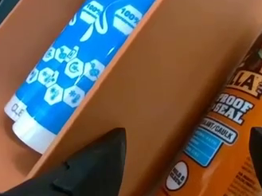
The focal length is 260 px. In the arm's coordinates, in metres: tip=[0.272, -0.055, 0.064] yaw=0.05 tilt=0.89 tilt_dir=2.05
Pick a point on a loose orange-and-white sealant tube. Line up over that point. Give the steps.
Loose orange-and-white sealant tube: pixel (251, 109)
Spot straight below the gripper: (216, 153)
Gap right in the picture ≈ 0.021 m
Gap up in the picture ≈ 0.022 m
Picture right, in the arm's axes = (cos(yaw), sin(yaw)) = (cos(0.05), sin(0.05)) = (0.999, 0.050)
Picture up, in the arm's axes = (-sin(yaw), cos(yaw)) = (-0.050, 0.999)
Move = gap right * picture right + gap up * picture up = 0.021 * (0.999, 0.050) + 0.022 * (-0.050, 0.999) = (0.020, 0.023) m
Goal = tip + move = (0.272, -0.055) + (0.020, 0.023) = (0.292, -0.032) m
Length of the move = sqrt(0.020^2 + 0.023^2) = 0.030 m
Lined up before the move (within 0.02 m)? 0.030 >= 0.02, so no
